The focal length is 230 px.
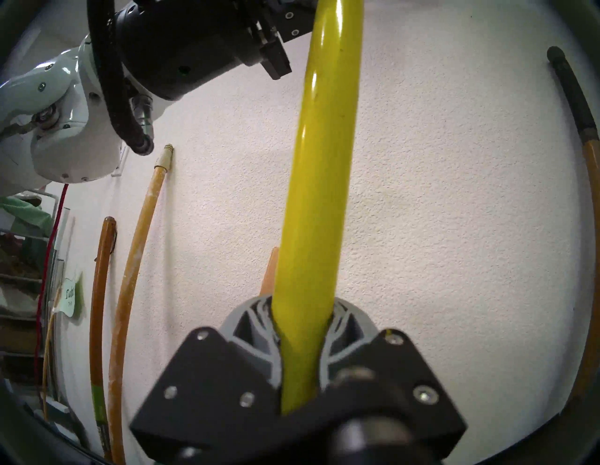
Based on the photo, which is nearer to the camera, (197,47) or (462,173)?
(197,47)

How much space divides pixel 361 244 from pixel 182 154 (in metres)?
0.42

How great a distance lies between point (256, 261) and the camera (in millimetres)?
356

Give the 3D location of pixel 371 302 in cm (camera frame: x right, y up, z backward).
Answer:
(9.4, -9.4, -28.1)

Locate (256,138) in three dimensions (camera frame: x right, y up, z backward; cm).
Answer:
(-7.1, 16.1, -40.2)

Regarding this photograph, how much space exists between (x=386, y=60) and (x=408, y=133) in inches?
5.68

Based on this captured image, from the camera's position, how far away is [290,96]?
0.39 metres

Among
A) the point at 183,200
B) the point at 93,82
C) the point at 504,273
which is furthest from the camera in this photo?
the point at 183,200

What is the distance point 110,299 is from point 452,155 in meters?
0.77

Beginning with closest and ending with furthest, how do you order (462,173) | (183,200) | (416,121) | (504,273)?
(504,273)
(462,173)
(416,121)
(183,200)

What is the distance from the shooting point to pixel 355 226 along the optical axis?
0.31 m

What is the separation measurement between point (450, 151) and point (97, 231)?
87.0 cm

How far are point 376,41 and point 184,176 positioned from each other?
1.461 ft

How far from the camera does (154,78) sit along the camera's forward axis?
0.11m

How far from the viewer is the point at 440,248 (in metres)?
0.27

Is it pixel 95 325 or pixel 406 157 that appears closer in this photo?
pixel 406 157

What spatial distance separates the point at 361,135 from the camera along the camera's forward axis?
1.077 feet

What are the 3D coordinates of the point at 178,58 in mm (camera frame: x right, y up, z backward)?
(-64, 92, -108)

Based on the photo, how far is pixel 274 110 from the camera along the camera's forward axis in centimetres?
39.8

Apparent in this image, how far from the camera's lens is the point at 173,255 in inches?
17.10

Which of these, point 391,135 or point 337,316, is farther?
point 391,135

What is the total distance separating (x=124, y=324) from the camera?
34.4 centimetres

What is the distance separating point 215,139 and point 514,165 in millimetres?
496
